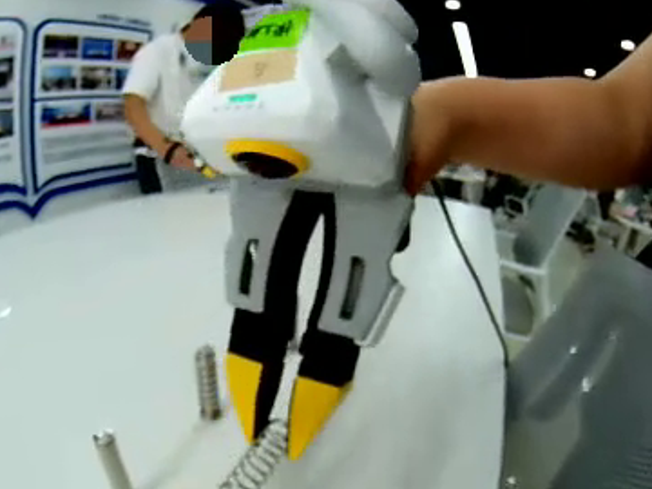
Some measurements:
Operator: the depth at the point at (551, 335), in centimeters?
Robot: 31.0 cm
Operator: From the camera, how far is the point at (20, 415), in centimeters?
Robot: 21.0 cm
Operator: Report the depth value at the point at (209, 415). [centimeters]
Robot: 24.1 cm
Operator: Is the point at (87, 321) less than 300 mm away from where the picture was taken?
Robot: no
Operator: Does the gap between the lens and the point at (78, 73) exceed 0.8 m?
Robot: yes
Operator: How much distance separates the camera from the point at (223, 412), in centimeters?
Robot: 25.7 cm
